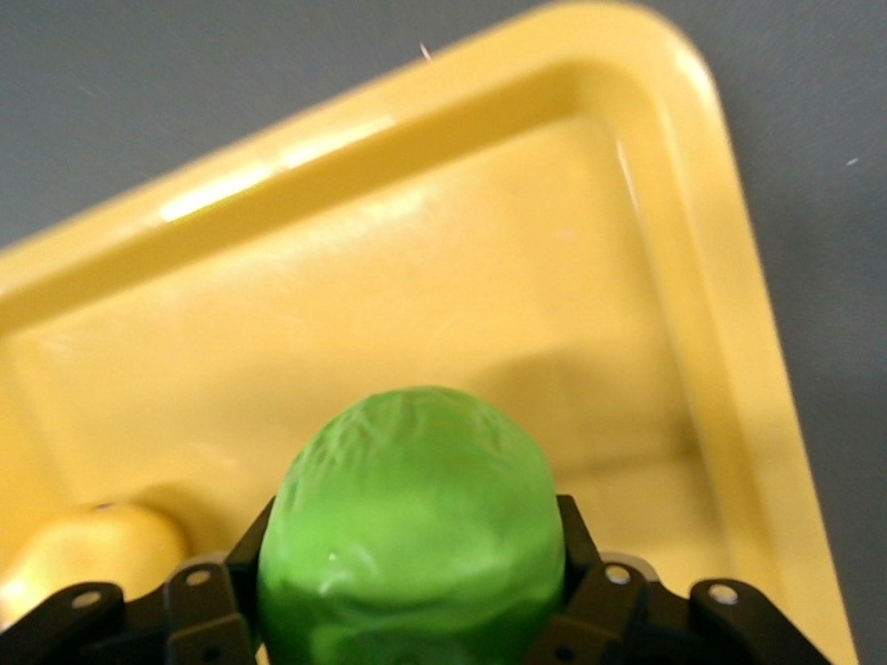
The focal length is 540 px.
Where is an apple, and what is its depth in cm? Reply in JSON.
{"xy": [412, 532], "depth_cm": 10.3}
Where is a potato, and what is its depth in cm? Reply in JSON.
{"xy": [90, 554], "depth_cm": 19.3}
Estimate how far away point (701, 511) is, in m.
0.182
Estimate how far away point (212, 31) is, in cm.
18.6
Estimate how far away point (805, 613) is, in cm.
16.0
